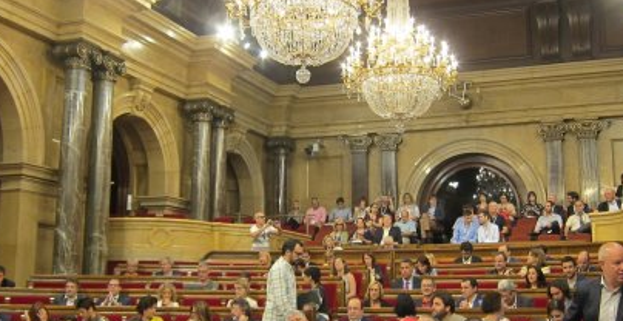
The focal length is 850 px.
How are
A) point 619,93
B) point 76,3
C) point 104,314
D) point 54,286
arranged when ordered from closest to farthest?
point 104,314
point 54,286
point 76,3
point 619,93

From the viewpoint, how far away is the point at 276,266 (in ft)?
21.8

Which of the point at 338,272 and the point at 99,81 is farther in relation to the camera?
the point at 99,81

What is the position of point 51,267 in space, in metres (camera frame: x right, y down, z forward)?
(-3.83, 1.58, 12.47)

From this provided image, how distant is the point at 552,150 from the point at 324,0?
1020cm

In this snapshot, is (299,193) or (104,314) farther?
(299,193)

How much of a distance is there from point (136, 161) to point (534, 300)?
1013 cm

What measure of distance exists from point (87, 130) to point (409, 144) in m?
8.17

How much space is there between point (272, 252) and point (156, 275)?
6.49 ft

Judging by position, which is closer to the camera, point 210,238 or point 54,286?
point 54,286

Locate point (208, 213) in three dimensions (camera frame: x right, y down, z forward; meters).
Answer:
(-1.97, 1.02, 16.26)

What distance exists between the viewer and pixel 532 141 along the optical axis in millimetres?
17919

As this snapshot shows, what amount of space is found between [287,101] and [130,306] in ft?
38.2

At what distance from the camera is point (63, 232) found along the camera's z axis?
12298 millimetres

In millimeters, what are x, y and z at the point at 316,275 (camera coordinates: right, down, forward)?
(51, 1077, 7930)

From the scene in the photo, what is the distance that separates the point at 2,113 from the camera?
40.4ft

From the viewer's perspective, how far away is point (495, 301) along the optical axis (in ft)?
20.1

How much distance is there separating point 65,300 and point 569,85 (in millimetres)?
12113

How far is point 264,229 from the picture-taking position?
41.6 feet

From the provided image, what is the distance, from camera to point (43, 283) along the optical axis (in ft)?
36.2

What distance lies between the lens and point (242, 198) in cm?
1929

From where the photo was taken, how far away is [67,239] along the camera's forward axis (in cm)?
1228

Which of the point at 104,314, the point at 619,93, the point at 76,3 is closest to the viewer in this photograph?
the point at 104,314
